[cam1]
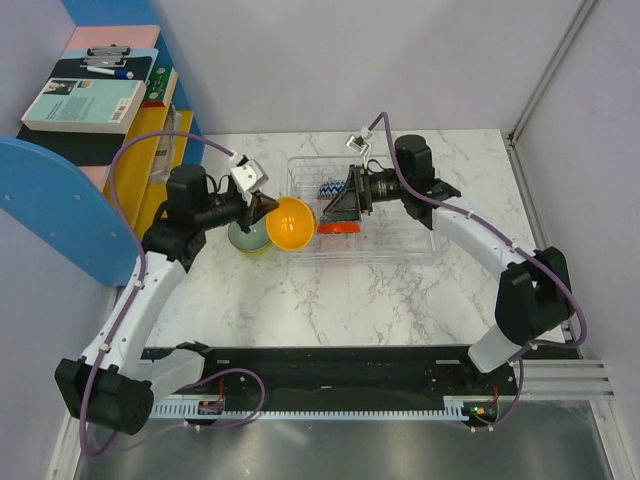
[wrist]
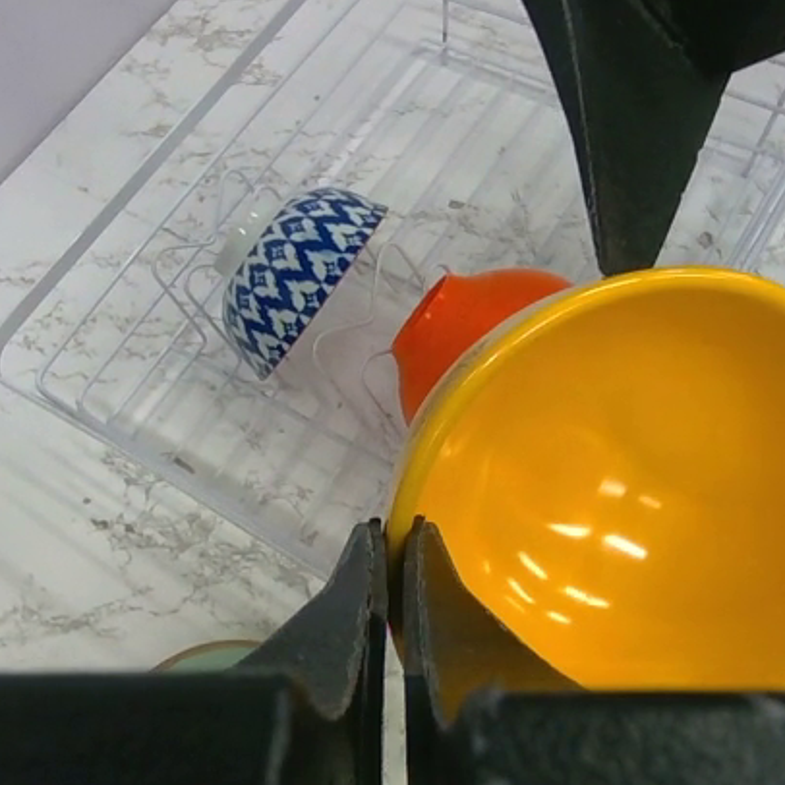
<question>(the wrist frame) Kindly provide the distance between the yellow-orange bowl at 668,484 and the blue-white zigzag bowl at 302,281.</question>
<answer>9.1 inches</answer>
